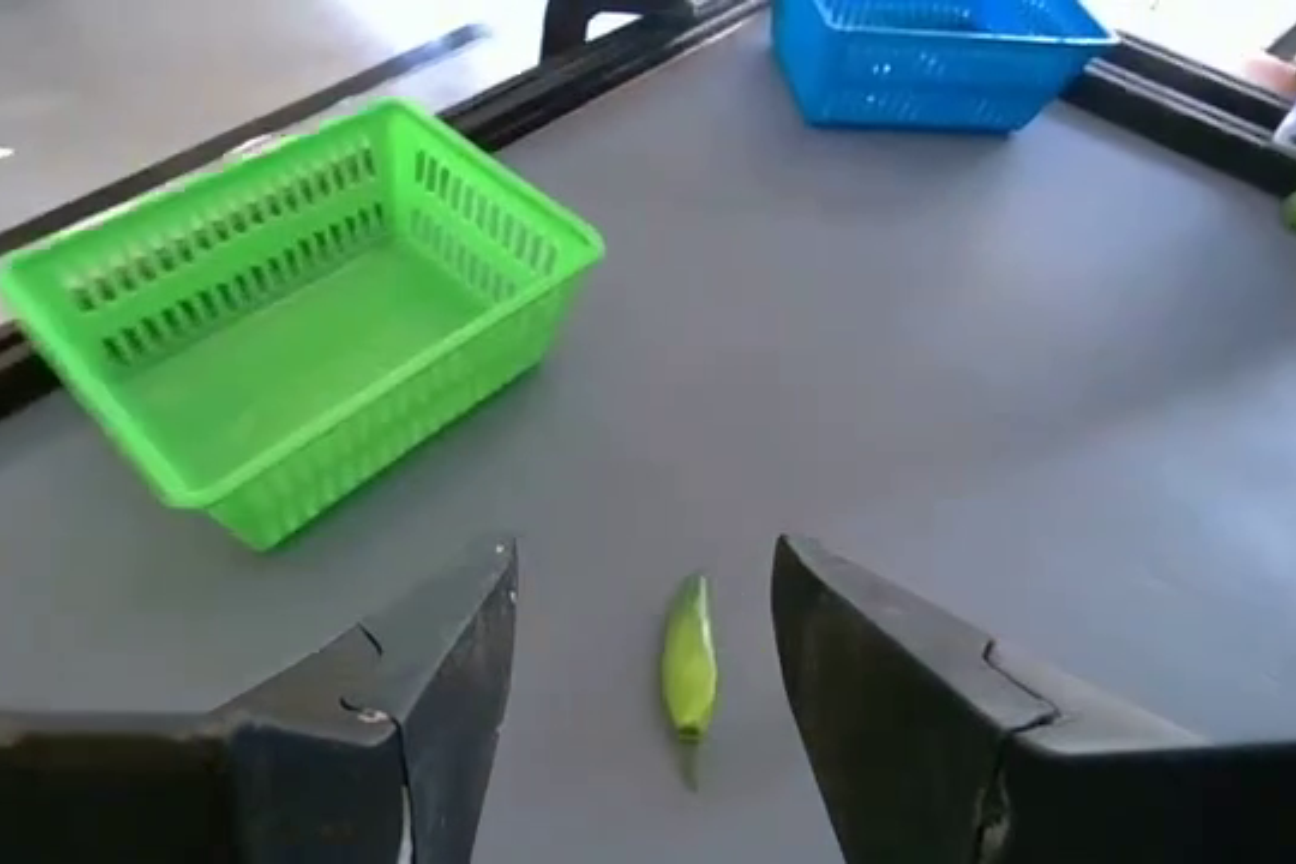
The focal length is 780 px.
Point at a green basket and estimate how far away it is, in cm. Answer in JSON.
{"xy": [296, 310], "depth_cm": 29.6}
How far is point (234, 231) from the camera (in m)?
0.27
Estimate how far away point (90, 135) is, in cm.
173.4
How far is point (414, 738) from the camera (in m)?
0.06
